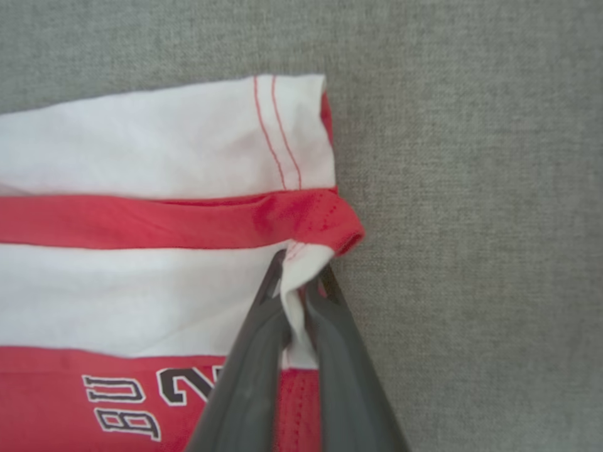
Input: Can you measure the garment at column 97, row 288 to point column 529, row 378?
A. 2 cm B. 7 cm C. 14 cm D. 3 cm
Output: C. 14 cm
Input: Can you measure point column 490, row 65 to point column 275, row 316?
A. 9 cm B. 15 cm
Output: A. 9 cm
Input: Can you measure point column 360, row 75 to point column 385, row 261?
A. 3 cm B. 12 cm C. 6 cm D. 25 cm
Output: C. 6 cm
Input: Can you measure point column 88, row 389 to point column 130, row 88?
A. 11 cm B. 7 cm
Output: A. 11 cm
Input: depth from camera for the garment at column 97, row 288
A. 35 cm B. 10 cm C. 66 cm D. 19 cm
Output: B. 10 cm
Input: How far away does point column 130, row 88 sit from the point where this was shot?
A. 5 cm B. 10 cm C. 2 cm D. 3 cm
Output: B. 10 cm
